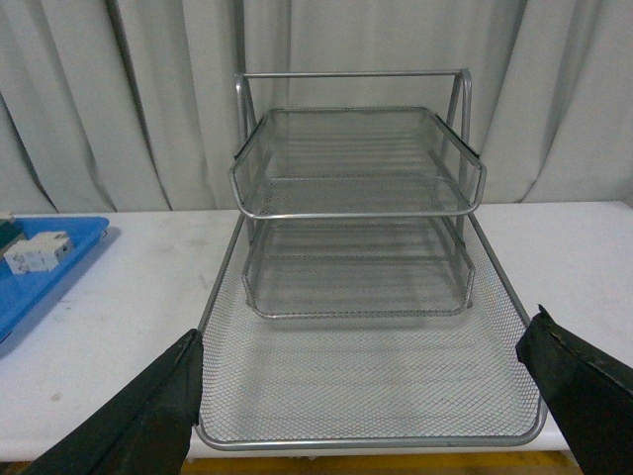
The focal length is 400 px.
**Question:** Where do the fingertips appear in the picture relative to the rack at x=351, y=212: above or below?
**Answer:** below

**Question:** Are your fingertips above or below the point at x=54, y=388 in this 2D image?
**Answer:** above

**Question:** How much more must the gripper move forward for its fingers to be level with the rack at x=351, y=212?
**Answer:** ~10.8 inches

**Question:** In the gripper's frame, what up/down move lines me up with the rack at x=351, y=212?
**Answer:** 3.9 inches down

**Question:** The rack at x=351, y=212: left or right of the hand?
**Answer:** right

